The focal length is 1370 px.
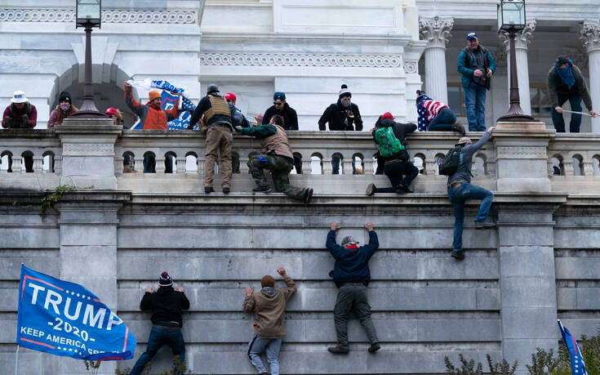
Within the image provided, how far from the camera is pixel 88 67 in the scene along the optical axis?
2727 cm

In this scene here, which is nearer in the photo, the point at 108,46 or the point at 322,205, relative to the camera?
the point at 322,205

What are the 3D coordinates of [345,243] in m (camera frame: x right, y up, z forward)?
(0.89, -1.10, 26.70)

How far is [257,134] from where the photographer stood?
1061 inches

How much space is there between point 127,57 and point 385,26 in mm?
8440

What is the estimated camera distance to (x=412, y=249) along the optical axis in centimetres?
2709

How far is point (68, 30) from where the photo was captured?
37.1 m

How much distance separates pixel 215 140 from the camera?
2677 cm

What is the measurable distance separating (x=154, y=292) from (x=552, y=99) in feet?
32.8

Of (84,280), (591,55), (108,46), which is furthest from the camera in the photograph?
(591,55)

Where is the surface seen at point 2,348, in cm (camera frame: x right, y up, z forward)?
(-560, -303, 2583)

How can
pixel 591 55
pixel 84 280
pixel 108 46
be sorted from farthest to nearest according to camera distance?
pixel 591 55 > pixel 108 46 > pixel 84 280

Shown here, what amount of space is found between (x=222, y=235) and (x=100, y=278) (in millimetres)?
2507

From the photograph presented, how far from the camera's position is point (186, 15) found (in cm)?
3750

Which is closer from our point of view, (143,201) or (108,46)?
(143,201)

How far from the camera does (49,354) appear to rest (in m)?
25.9

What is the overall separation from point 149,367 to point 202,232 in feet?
9.37

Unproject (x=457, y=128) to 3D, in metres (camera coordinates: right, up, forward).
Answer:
(3.24, 1.21, 28.20)

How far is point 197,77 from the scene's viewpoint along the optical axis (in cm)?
3703

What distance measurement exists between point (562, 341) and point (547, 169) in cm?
352

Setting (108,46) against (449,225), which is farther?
(108,46)

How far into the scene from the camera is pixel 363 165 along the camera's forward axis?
2758 centimetres

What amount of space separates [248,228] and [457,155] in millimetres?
4346
